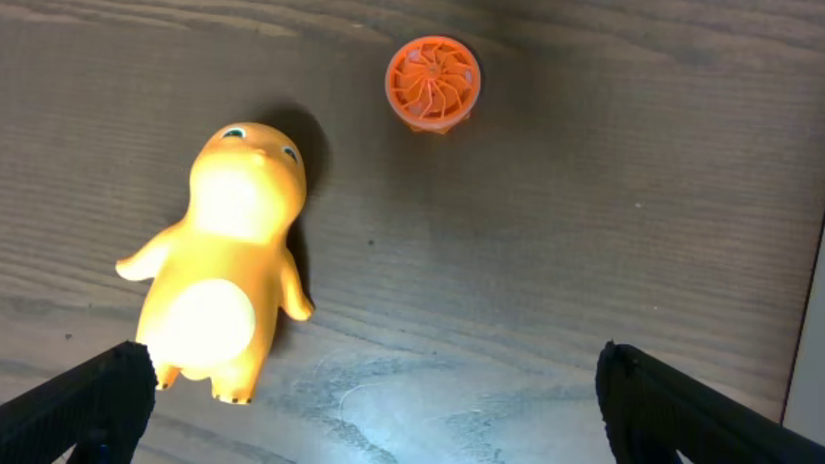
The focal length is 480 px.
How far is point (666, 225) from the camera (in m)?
0.254
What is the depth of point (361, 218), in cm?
27.8
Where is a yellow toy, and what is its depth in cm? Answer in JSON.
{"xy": [218, 261], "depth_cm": 22.7}
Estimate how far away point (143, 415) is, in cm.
9.4
